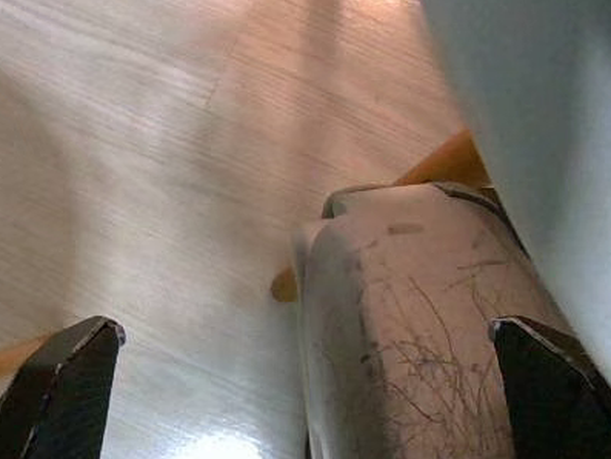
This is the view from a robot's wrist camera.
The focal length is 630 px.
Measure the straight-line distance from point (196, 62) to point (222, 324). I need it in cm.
That's roughly 23.0 centimeters.
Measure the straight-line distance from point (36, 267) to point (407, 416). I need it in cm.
That's roughly 47.5 centimeters.
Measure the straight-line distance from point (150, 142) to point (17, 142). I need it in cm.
That's roughly 11.3 centimeters.
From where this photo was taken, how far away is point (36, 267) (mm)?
About 517 millimeters from the camera.
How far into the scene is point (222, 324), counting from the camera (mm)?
I'd say 536 millimeters.
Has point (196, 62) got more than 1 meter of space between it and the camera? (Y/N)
N
